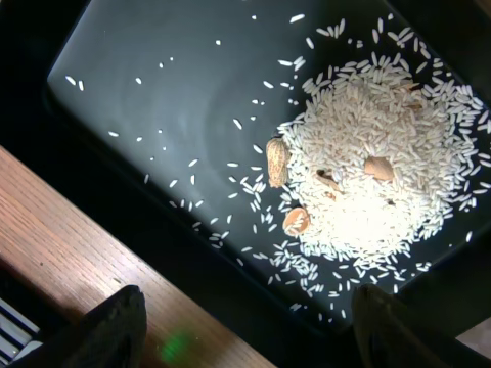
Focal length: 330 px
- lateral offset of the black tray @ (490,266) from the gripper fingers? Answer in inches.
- right 5.3 inches
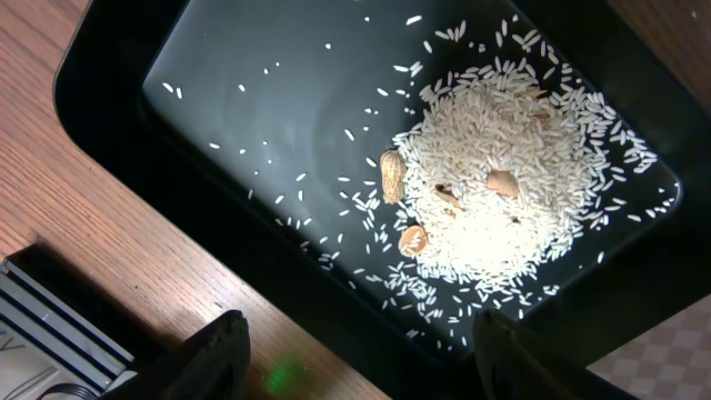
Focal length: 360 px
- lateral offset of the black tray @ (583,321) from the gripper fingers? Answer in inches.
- right 4.6 inches
